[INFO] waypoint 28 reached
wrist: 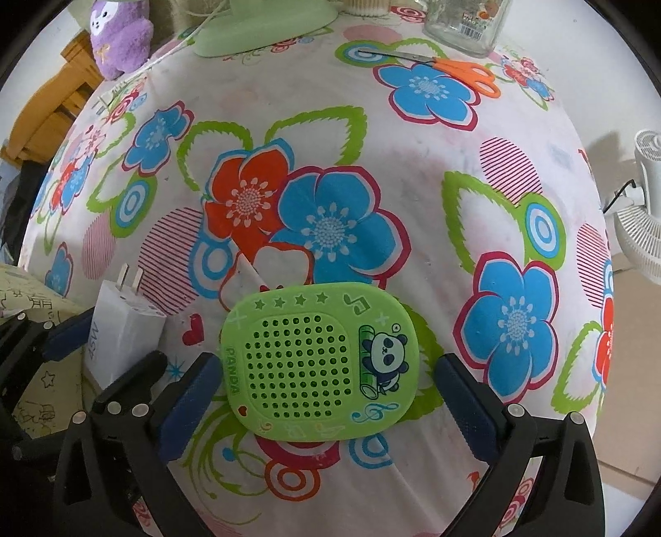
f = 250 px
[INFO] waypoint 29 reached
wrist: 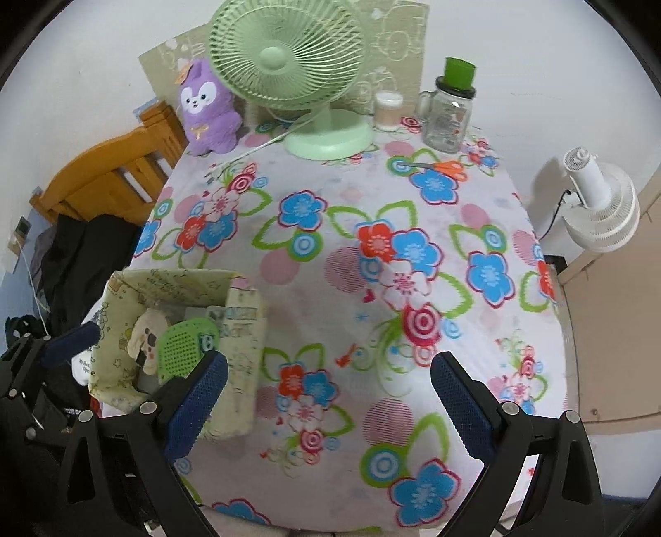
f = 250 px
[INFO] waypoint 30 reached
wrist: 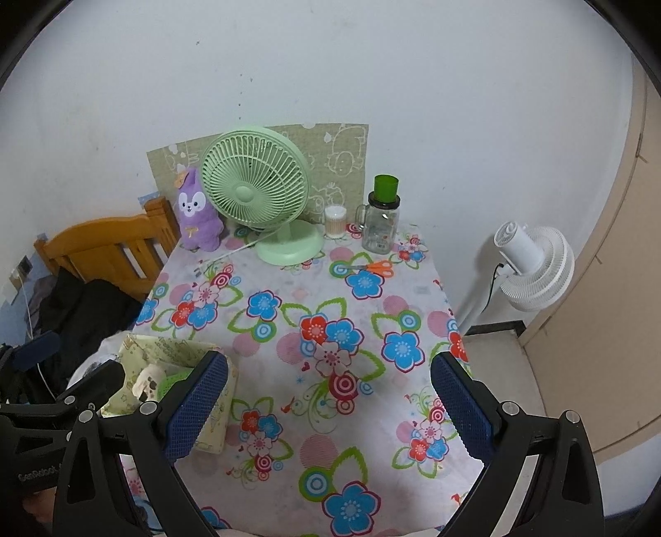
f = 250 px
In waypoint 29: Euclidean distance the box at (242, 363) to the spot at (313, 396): 0.094 m
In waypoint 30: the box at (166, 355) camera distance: 0.367 m
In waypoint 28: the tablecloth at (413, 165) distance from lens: 0.127 m
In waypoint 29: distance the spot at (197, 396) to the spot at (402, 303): 0.257 m
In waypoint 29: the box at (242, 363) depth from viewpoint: 0.212 m
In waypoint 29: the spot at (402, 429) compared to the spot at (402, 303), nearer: The spot at (402, 429)
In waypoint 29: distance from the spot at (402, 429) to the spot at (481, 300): 0.187 m
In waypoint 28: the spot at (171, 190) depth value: 0.136 m
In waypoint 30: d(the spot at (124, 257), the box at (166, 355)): 0.657 m
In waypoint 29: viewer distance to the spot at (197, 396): 0.078 m
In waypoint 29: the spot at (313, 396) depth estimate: 0.261 m
